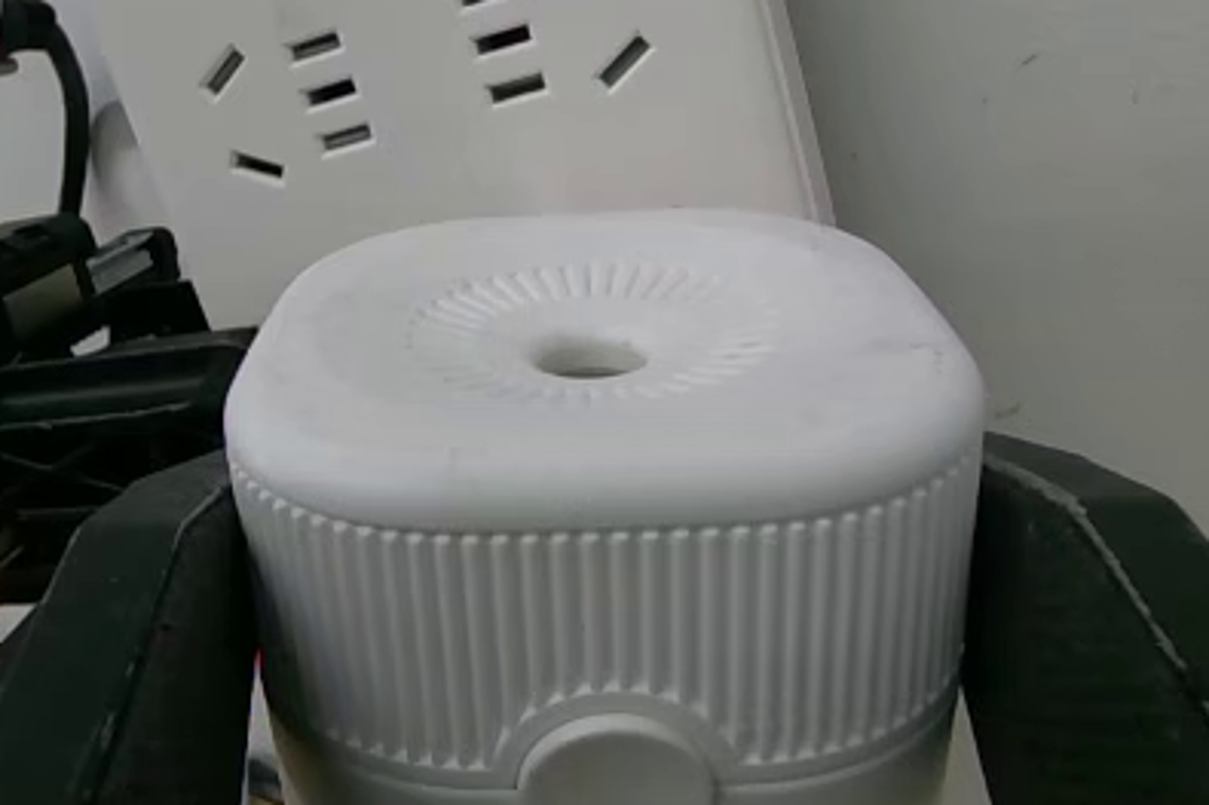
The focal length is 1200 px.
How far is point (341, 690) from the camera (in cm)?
8.3
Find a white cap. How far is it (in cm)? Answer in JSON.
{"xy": [604, 494], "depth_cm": 7.4}
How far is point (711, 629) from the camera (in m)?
0.076
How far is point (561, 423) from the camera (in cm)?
7.9
